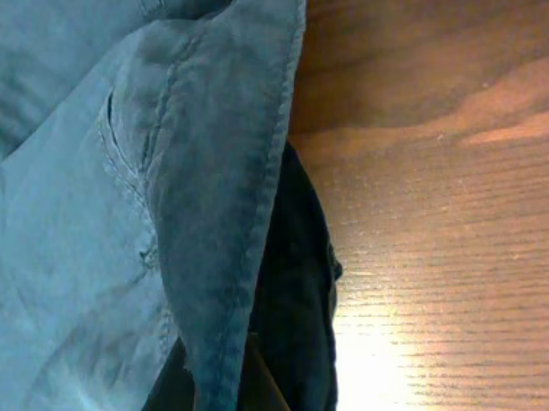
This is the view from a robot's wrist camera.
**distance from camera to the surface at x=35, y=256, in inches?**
11.3 inches.

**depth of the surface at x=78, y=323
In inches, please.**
11.1 inches.

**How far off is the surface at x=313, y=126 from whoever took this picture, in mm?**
257 millimeters.

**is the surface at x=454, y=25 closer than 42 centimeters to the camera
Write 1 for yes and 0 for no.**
1

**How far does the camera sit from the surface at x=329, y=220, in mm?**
259 millimeters.

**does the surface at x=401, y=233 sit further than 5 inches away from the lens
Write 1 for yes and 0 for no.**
1

